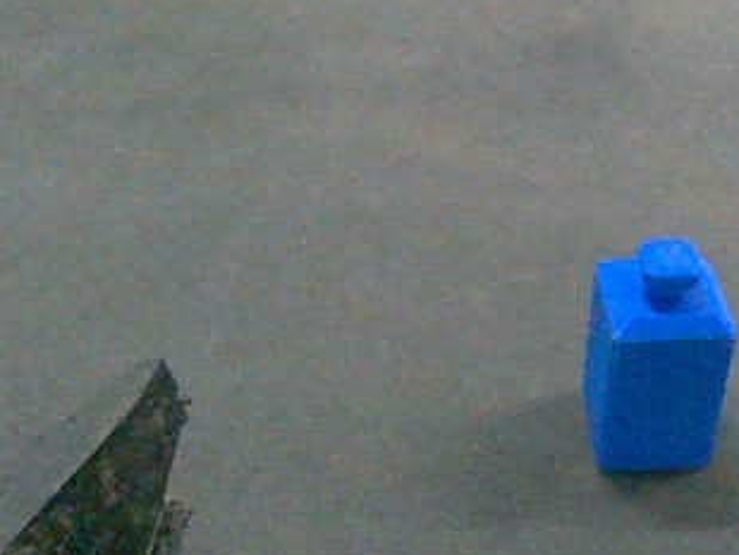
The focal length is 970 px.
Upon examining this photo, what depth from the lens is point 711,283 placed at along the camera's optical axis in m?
0.353

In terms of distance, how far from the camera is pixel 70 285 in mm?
497

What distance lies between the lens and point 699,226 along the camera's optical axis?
0.510m

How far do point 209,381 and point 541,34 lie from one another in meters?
0.435

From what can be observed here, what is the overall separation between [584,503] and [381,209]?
22.6 cm

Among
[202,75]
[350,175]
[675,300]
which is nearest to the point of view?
[675,300]

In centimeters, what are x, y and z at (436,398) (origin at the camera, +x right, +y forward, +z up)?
(2.9, 41.7, -5.1)

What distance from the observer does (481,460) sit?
388 mm

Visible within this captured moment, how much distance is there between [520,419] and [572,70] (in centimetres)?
36.0

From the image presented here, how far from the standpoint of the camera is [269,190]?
1.845 ft

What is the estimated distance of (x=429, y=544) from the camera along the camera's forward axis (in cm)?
35.9

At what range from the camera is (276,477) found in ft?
1.276

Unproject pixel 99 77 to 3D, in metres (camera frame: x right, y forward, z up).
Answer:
(-0.186, 0.698, 0.140)

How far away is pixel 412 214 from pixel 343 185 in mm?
51

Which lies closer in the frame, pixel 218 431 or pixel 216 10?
pixel 218 431

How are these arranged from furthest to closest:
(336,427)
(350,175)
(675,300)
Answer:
1. (350,175)
2. (336,427)
3. (675,300)

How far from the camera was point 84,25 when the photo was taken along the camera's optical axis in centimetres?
77.6

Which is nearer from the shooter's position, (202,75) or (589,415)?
(589,415)

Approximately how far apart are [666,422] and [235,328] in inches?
7.97

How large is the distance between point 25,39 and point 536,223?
44.4cm

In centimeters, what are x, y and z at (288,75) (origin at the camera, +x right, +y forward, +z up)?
(-5.6, 68.8, 14.3)

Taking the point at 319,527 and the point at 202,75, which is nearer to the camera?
the point at 319,527

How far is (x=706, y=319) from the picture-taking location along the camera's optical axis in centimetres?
33.7
